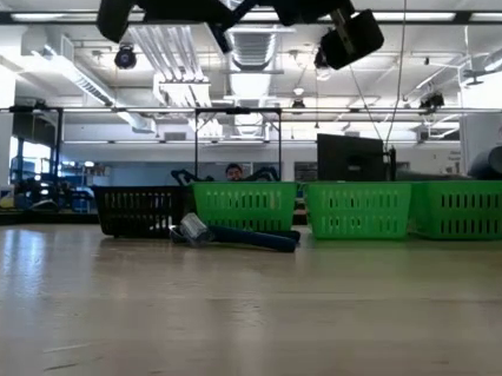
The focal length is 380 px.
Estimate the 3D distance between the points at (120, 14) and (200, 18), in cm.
8.4
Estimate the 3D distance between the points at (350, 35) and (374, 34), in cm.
2.9
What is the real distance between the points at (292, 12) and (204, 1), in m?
0.144
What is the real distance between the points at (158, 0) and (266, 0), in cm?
9.5
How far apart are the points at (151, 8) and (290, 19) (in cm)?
18.3
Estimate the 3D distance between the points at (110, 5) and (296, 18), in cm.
23.1
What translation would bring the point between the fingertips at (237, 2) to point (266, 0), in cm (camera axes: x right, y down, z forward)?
2.6, 0.4, -1.5
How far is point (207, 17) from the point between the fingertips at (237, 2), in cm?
3.6
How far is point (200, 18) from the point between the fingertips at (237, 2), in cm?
4.1
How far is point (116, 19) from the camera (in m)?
0.284
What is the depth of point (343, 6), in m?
0.375
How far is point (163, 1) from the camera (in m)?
0.329
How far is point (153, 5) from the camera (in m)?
0.312
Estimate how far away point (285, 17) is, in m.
0.441
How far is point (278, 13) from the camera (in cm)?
44.4
